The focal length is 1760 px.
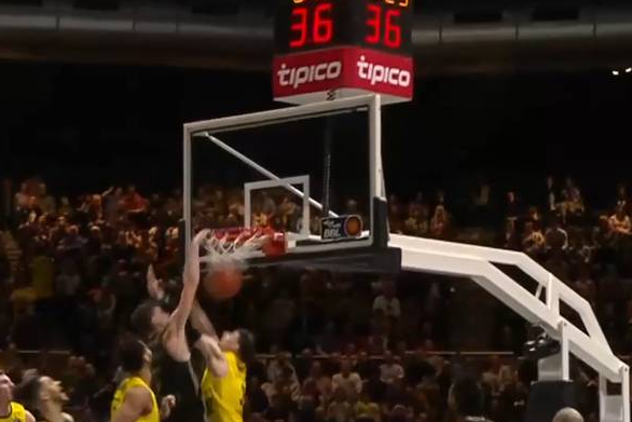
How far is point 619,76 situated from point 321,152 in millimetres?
16079

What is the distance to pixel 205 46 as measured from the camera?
1052 inches

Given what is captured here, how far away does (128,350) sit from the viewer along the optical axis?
12301mm

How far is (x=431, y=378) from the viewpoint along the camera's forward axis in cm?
2467

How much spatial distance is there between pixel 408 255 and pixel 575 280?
1165cm

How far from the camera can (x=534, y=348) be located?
15360 mm

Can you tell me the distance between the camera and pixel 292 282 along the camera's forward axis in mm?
27060

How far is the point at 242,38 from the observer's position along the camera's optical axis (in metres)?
26.6

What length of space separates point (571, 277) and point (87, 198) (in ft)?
26.9

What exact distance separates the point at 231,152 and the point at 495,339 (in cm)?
1157

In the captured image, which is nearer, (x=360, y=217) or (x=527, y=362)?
(x=360, y=217)

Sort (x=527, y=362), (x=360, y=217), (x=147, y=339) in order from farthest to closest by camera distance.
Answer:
(x=527, y=362) > (x=360, y=217) > (x=147, y=339)

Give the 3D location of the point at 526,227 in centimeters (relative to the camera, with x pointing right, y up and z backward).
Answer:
(326, -25, -2724)

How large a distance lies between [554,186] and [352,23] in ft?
46.0

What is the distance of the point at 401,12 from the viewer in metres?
15.7

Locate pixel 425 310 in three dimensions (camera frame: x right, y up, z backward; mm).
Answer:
(1655, -1499, -26603)

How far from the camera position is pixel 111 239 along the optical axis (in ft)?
91.1

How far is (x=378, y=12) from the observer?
15433mm

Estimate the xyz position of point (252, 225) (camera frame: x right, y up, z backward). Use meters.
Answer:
(-0.56, -0.13, -15.79)

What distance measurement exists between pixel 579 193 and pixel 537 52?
301cm

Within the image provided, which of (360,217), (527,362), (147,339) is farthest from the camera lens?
(527,362)

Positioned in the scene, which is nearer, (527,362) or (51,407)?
(51,407)

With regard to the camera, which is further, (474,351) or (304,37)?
(474,351)
